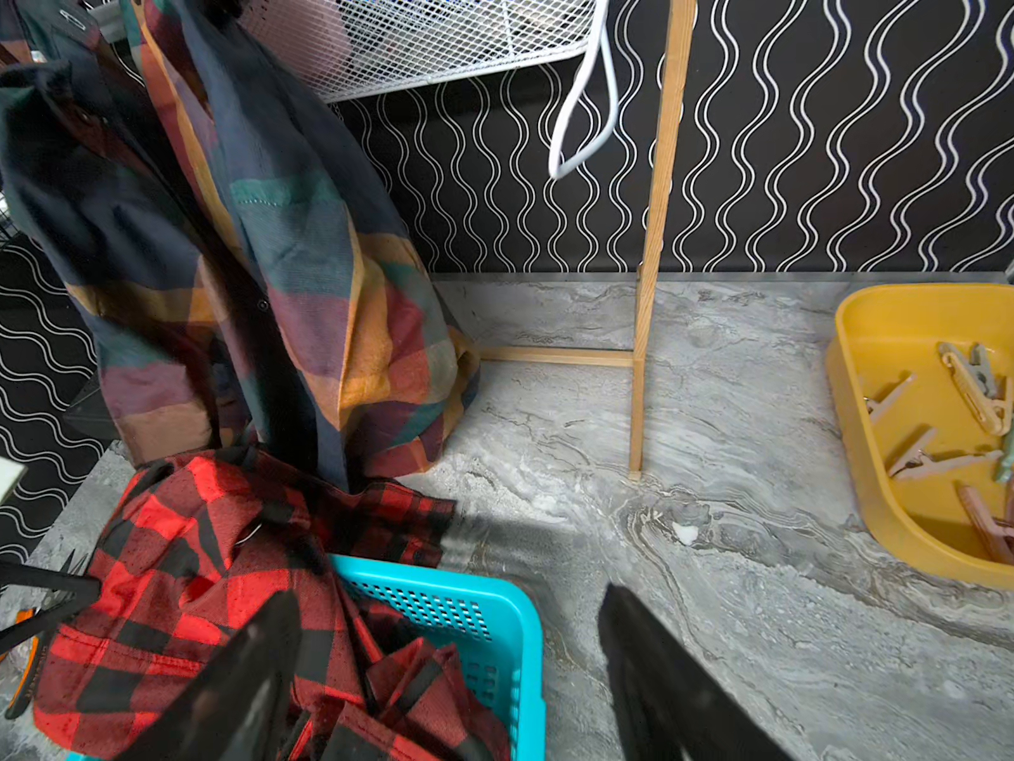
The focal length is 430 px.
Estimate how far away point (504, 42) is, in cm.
32.4
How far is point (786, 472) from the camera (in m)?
0.401
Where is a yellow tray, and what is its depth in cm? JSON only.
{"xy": [891, 527], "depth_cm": 32.3}
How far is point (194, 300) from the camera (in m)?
0.371
